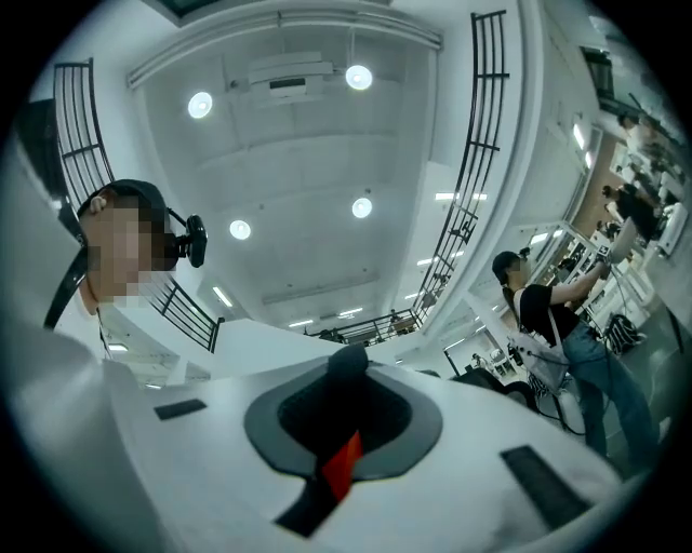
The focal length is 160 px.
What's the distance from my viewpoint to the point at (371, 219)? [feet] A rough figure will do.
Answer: 18
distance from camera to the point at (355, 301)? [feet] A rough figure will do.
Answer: 27
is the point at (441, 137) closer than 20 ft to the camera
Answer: Yes.
